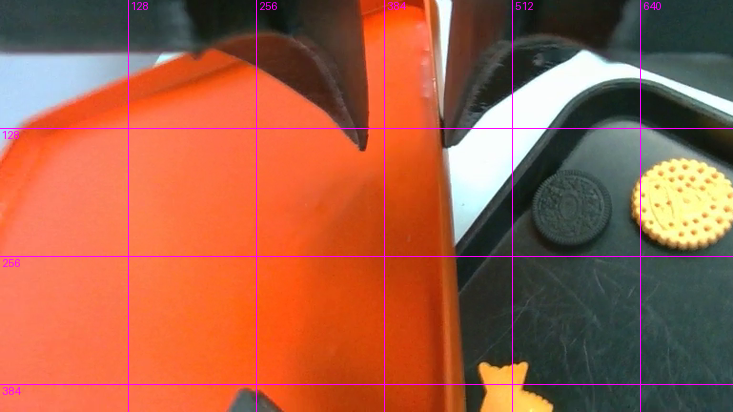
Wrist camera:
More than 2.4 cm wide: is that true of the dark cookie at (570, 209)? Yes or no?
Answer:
Yes
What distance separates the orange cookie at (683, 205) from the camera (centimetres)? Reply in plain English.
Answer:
About 21.9 cm.
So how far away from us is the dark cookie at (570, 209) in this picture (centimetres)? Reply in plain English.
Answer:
Looks like 24.4 cm.
